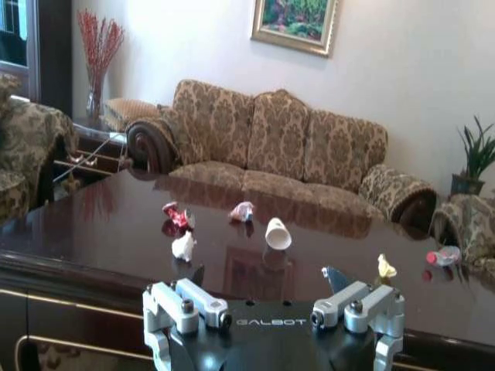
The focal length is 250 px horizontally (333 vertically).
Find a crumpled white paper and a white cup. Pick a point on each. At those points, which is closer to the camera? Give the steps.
Crumpled white paper: pixel (185, 246), depth ≈ 68.2 cm
White cup: pixel (277, 234), depth ≈ 85.9 cm
Depths: 68.2 < 85.9
Answer: crumpled white paper
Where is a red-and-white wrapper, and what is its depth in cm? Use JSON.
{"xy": [176, 216], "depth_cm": 87.1}
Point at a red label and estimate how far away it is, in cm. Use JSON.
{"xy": [442, 256], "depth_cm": 99.2}
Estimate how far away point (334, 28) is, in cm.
251.5
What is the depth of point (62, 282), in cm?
60.7
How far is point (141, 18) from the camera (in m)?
2.54
